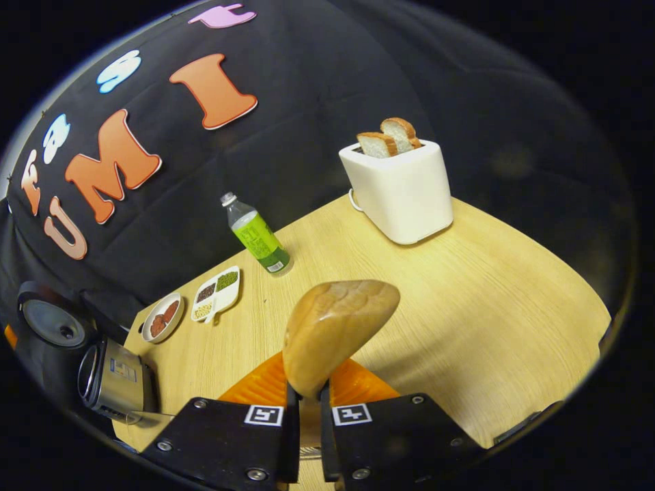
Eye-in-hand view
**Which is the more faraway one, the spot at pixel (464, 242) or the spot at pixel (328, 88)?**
Of the spot at pixel (464, 242) and the spot at pixel (328, 88), the more distant from the viewpoint is the spot at pixel (328, 88).

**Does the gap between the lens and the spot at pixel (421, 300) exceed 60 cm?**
No.

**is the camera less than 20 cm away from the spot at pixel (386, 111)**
No.

